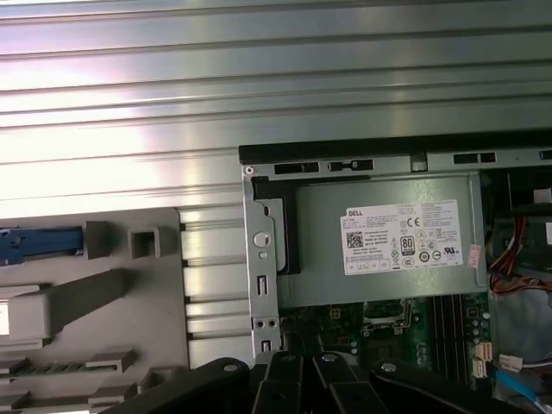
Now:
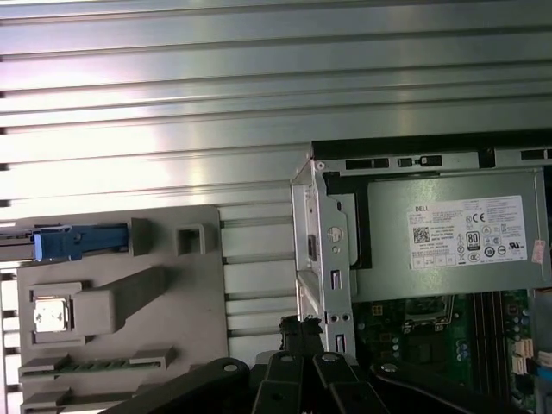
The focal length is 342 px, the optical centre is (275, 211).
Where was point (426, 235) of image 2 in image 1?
[360, 240]
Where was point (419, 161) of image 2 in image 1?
[350, 165]
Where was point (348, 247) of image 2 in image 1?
[275, 253]
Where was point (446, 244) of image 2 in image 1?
[380, 249]
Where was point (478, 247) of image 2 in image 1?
[412, 252]
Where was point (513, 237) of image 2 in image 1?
[448, 242]
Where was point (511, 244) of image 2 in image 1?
[446, 249]
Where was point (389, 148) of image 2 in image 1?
[319, 153]
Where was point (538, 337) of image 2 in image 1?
[500, 340]
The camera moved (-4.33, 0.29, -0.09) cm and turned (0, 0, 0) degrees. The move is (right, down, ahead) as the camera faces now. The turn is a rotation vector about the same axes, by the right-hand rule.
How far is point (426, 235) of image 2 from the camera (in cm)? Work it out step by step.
In image 1: (360, 240)
Lens distortion: small
Corrected for the turn = (360, 240) rotated by (0, 0, 0) degrees = (360, 240)
Disparity in x = 360 - 426 = -66 px
Pixels from centre = 360 - 275 = 85 px
Depth = (focal length * move right - pixels from centre * move ahead) / disparity = (342 * (-4.33) - 85 * (-0.09)) / (-66) = (-1480.86 - (-7.65)) / (-66) = -1473.21 / (-66) = 22.3 cm
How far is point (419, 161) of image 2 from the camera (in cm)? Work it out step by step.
In image 1: (350, 165)
Lens distortion: small
Corrected for the turn = (350, 165) rotated by (0, 0, 0) degrees = (350, 165)
Disparity in x = 350 - 419 = -69 px
Pixels from centre = 350 - 275 = 75 px
Depth = (focal length * move right - pixels from centre * move ahead) / disparity = (342 * (-4.33) - 75 * (-0.09)) / (-69) = (-1480.86 - (-6.75)) / (-69) = -1474.11 / (-69) = 21.4 cm
